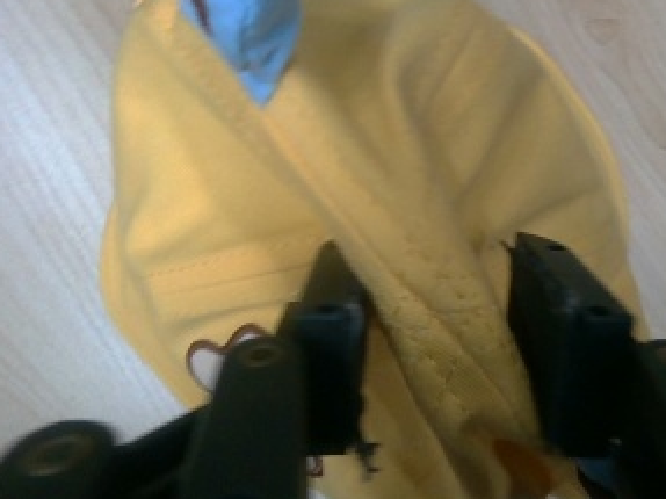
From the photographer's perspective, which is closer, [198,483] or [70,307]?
[198,483]

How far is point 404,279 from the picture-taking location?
0.09m

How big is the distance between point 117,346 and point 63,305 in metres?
0.03

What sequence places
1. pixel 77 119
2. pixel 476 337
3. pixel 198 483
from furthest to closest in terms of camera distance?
1. pixel 77 119
2. pixel 476 337
3. pixel 198 483

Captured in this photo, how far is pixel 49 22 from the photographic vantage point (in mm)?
197

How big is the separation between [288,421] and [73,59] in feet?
0.62

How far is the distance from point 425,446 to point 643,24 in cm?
21.2

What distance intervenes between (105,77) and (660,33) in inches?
8.97

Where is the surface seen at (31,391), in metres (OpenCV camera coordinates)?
(-0.112, 0.053, 0.200)

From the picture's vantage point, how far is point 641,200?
0.675 feet

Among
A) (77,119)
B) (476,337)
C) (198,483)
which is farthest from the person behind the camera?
(77,119)

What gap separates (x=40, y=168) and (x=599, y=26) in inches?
9.06

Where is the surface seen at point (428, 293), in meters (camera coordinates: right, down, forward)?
(0.016, 0.008, 0.085)

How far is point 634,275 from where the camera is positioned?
0.21m

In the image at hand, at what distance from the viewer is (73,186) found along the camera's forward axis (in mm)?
199

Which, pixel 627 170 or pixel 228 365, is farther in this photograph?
pixel 627 170

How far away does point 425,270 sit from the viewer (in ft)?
0.28

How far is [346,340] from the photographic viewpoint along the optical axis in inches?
3.04

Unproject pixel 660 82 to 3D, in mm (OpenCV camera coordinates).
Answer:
(142, -73, 204)

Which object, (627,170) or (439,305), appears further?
(627,170)

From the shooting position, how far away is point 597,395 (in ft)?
0.24

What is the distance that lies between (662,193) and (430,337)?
0.591 ft

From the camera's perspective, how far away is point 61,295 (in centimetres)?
20.0
